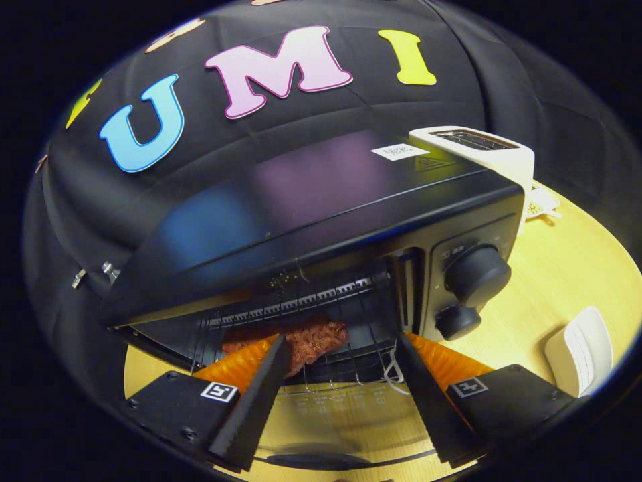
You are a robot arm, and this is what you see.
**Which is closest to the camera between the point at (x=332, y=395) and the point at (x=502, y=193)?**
The point at (x=502, y=193).

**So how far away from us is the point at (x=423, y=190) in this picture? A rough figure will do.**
4 in.

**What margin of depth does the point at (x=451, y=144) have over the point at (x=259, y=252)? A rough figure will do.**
5 in.

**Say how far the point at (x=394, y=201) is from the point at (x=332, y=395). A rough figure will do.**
8 in.

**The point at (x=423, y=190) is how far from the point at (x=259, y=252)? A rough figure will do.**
3 in.

